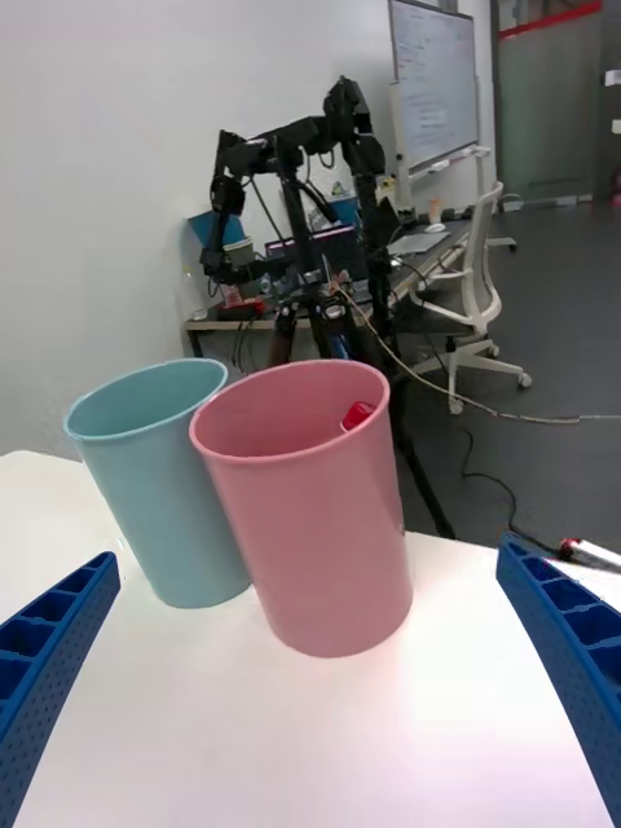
**how far the pink bin at 312,519 from the light blue bin at 163,484
I need it in inches. A rough figure will do.**
6 inches

**I need the width of the pink bin at 312,519. I need it in inches. A rough figure will do.**
5 inches

**Work out how far the pink bin at 312,519 is from the camera's viewpoint. I need it in inches. A rough figure will do.**
15 inches

**How long is the pink bin at 312,519 from one end to the other? I need it in inches. A rough figure will do.**
11 inches

**Estimate the distance from the camera to the light blue bin at 163,484. I need it in inches. A rough figure will do.**
18 inches

